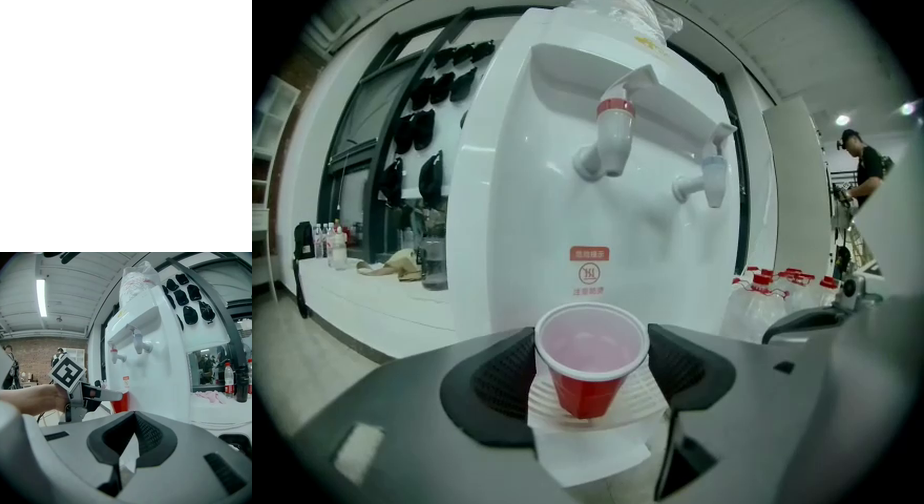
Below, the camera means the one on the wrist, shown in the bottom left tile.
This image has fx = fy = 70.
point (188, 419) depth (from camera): 10.4 cm
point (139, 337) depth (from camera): 16.0 cm
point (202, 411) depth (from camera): 25.3 cm
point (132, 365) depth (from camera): 24.7 cm
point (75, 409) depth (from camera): 15.5 cm
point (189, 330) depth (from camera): 49.4 cm
